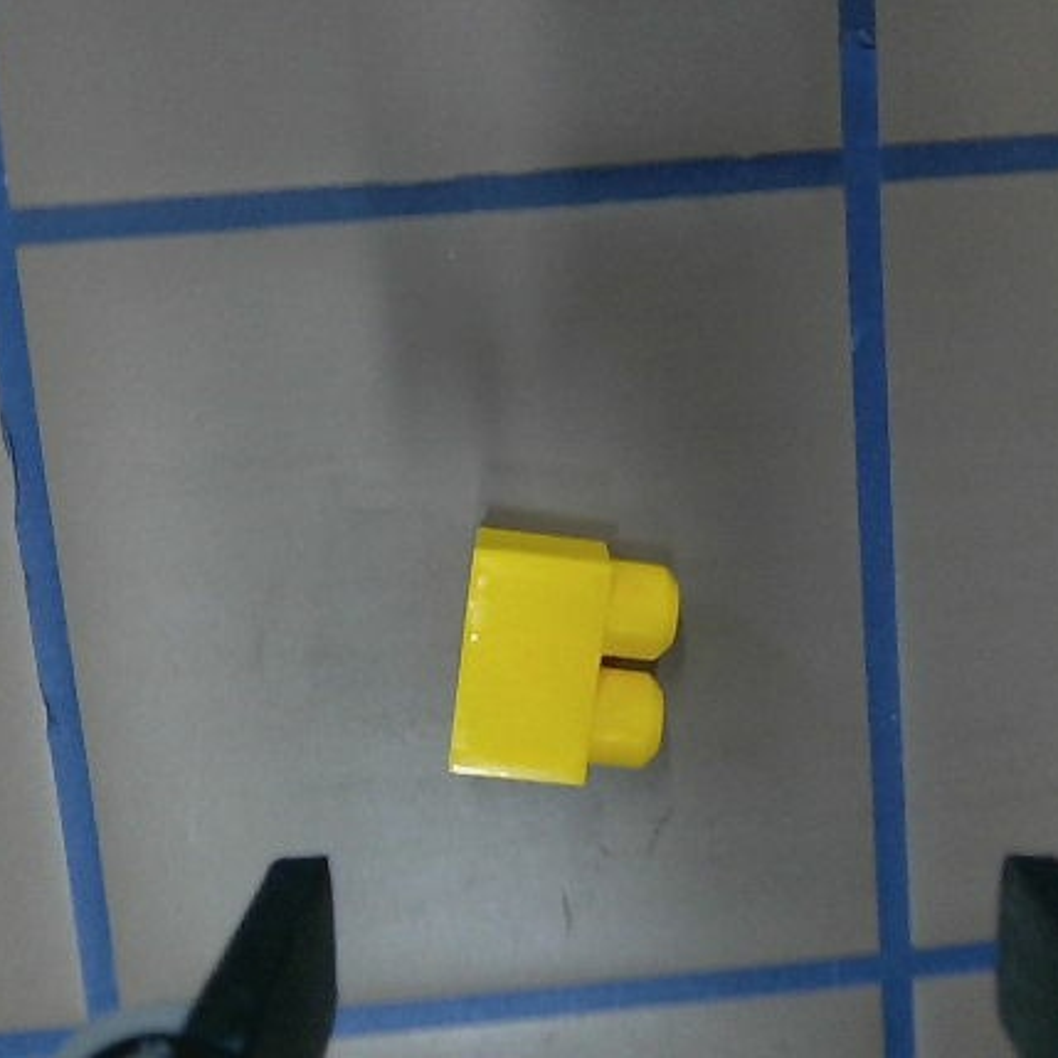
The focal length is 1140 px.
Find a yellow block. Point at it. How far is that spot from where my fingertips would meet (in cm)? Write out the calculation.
Where the fingertips would meet: pixel (674, 881), depth ≈ 16.0 cm
Yellow block: pixel (538, 713), depth ≈ 29.9 cm
Ahead = object depth - fingertip depth = 29.9 - 16.0 = 13.9 cm
Right of the fingertips ≈ -2.5 cm
Down from the fingertips ≈ 0.6 cm
Straight-line distance = sqrt(ahead^2 + right^2 + down^2) = sqrt(13.9^2 + (-2.5)^2 + 0.6^2) = 14.1 cm
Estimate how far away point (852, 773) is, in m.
0.34
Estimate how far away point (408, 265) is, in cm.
31.2
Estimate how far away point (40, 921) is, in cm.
33.6
